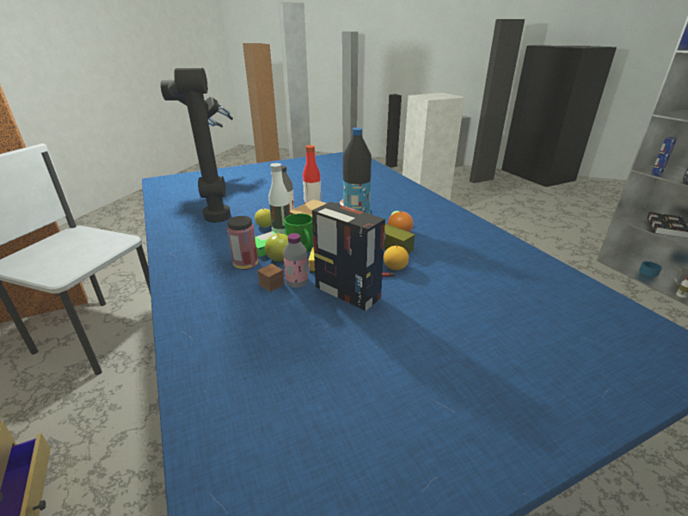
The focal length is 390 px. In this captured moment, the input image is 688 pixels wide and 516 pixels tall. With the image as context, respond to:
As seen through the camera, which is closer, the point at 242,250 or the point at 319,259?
the point at 319,259

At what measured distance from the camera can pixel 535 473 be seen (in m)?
0.585

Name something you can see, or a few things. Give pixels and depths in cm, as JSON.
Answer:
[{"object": "cube", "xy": [271, 277], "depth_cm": 97.1}, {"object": "bottle", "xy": [278, 200], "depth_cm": 115.5}, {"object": "mug", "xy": [302, 229], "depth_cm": 111.6}]

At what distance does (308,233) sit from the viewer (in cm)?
110.1

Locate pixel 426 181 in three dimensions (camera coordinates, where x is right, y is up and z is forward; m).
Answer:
(0.598, 0.560, 2.873)

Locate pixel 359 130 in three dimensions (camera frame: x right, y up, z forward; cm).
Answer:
(4.4, 37.4, 115.6)

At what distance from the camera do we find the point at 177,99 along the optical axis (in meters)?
1.415

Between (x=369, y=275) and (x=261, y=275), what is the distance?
0.925 feet

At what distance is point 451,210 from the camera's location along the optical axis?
142.1 centimetres

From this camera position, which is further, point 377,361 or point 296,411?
point 377,361

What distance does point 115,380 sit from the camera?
1.660m

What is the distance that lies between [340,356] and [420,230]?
623 millimetres

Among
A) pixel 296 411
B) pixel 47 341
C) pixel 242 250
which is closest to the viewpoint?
pixel 296 411

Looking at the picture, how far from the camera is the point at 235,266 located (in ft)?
3.526

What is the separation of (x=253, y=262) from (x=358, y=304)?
1.085ft

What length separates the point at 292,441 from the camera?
63.2cm

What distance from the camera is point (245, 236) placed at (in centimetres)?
102.4

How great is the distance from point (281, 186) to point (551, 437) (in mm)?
883
